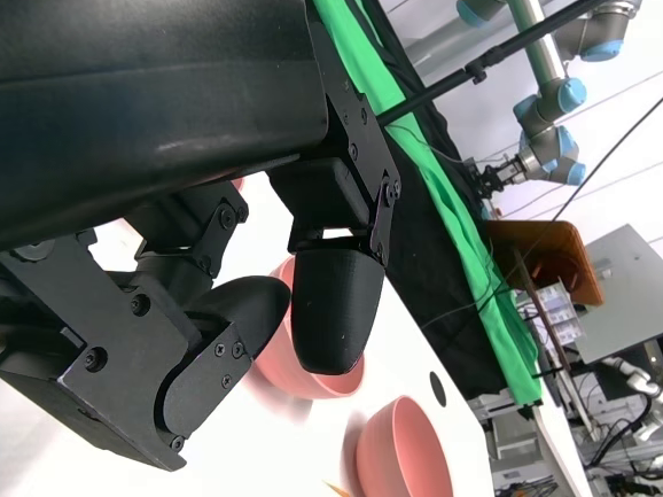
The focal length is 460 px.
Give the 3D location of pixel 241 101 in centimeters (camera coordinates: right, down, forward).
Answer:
(-1.6, -2.6, 8.0)

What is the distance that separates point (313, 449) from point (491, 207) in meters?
1.430

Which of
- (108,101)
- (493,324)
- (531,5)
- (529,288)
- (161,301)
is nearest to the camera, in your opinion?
(108,101)

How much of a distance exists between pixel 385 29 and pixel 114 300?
4.268 ft

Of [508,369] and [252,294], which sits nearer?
[252,294]

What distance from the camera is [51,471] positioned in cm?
19.4

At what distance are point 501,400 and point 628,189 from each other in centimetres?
98.3

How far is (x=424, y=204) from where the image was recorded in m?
0.901

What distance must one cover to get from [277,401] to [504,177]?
1.249 m

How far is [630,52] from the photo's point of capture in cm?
147.8

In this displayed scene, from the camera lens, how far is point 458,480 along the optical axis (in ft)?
1.964

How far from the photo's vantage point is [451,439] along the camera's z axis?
646mm

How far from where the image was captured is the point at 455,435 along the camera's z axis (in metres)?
0.671

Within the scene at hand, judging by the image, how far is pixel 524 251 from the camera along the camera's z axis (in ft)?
4.100

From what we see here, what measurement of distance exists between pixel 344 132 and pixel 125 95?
6.5 cm

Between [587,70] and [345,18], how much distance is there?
1.076m

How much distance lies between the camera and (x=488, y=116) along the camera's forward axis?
1779 mm

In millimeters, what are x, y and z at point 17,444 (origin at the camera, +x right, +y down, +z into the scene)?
(-131, 82, 188)

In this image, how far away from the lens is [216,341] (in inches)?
4.21

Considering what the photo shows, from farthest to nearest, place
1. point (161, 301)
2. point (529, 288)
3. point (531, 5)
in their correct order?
point (531, 5)
point (529, 288)
point (161, 301)

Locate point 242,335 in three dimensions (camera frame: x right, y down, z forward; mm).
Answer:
(-23, 23, 117)

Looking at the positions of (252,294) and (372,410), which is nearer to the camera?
(252,294)

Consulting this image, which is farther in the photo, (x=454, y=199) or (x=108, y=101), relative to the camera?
(x=454, y=199)
